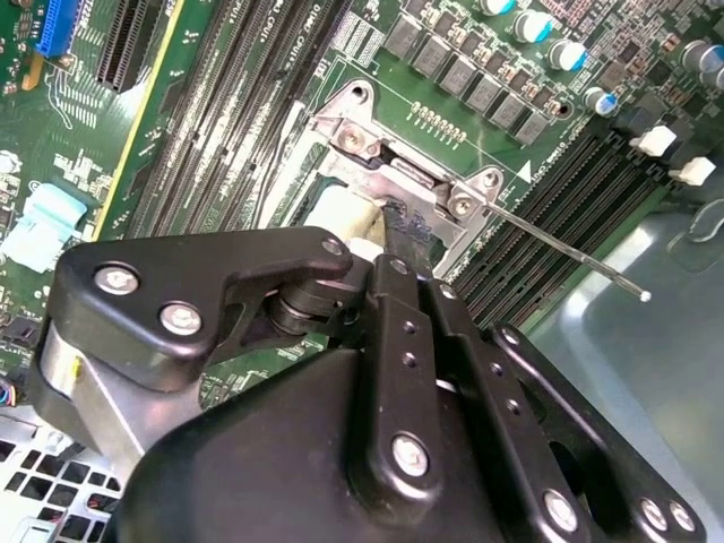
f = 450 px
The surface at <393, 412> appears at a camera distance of 68 mm.
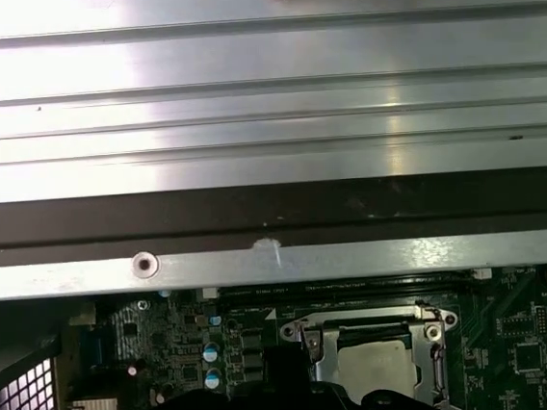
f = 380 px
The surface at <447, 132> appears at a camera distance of 260 mm.
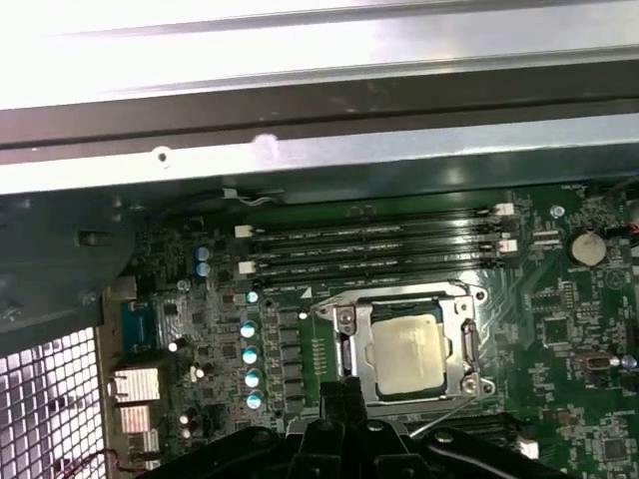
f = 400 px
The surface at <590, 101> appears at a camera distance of 87 mm.
